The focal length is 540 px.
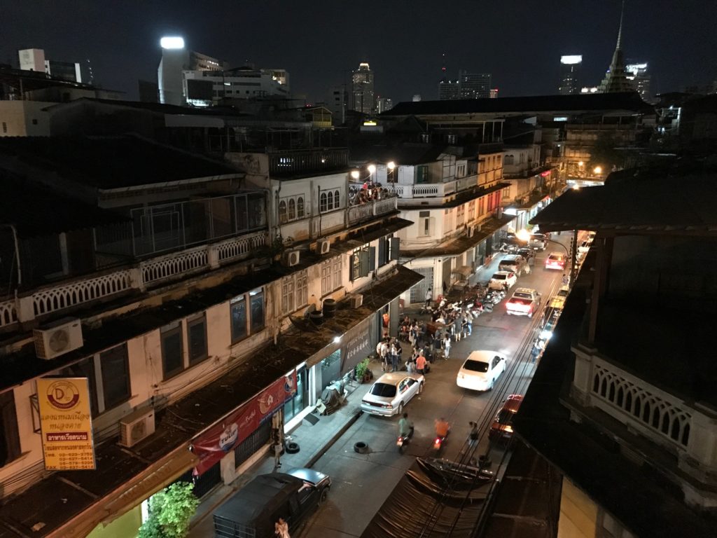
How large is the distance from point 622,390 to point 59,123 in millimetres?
23778

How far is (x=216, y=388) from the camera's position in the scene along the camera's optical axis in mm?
16719

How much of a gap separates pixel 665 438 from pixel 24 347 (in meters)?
11.9

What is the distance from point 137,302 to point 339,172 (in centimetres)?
1146

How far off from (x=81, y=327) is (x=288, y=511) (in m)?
8.25

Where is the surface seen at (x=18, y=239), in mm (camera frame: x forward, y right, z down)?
(11000, -6951, -608)

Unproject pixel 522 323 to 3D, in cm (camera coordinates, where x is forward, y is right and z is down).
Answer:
(3578, 1092, 361)

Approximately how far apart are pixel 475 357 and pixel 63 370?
19.5 m

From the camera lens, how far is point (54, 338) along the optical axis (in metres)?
11.2

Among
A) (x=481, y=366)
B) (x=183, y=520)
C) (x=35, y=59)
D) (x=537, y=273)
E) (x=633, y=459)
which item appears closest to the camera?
(x=633, y=459)

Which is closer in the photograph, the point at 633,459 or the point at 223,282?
the point at 633,459

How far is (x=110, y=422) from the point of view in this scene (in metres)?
13.6

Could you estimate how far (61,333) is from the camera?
446 inches

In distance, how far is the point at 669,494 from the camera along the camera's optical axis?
7.30 metres

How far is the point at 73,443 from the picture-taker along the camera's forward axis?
1193 cm

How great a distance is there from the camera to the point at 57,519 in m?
10.8

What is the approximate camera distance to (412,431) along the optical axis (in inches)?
873

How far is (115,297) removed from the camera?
44.7 feet

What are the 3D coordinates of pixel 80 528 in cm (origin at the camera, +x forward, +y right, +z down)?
(1116, -576, 538)

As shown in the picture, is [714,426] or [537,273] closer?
[714,426]

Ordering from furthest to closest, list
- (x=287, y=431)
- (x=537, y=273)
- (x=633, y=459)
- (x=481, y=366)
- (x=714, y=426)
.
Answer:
(x=537, y=273), (x=481, y=366), (x=287, y=431), (x=633, y=459), (x=714, y=426)

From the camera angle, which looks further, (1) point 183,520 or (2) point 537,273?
(2) point 537,273

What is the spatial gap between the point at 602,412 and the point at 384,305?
1717 cm
